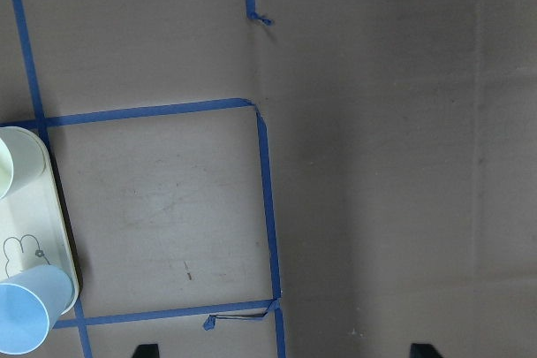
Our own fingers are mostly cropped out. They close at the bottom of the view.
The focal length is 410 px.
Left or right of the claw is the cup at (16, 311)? left
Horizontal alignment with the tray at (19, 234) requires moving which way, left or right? left
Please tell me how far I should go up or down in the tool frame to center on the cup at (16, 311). down by 9.4 centimetres
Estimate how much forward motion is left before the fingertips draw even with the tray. about 31.2 centimetres
